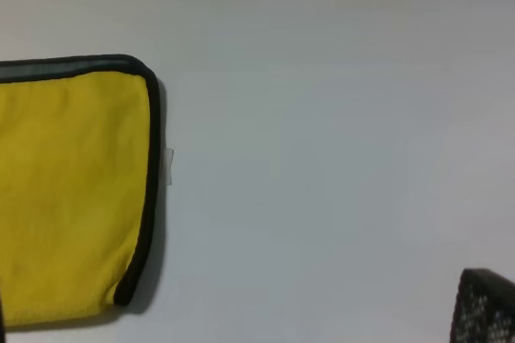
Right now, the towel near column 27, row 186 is 37.7 centimeters from the gripper tips.
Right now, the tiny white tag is 37.0 centimeters from the gripper tips.
